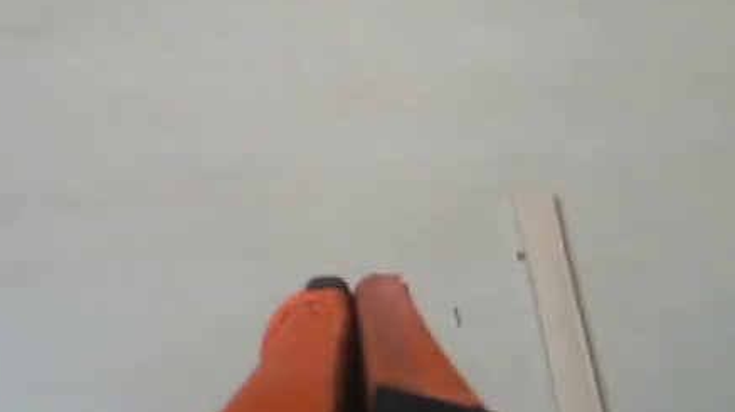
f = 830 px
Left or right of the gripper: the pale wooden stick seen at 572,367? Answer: right
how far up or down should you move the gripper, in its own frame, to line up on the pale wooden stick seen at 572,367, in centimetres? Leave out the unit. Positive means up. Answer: -15.3
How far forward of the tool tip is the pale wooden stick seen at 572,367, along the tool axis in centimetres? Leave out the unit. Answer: 19.5
